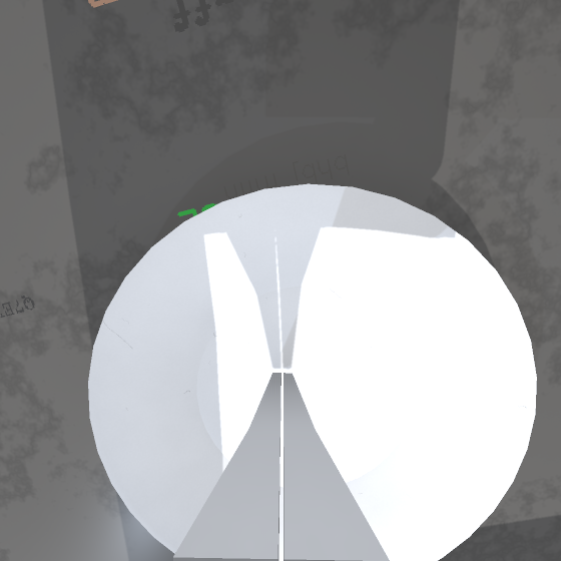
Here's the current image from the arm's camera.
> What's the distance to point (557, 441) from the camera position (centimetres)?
12.3
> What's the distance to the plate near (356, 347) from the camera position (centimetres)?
11.4
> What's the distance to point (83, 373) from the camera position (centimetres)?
12.2
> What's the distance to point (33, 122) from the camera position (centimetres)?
10.6
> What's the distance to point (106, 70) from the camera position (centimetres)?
10.3
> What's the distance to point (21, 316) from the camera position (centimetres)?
11.8
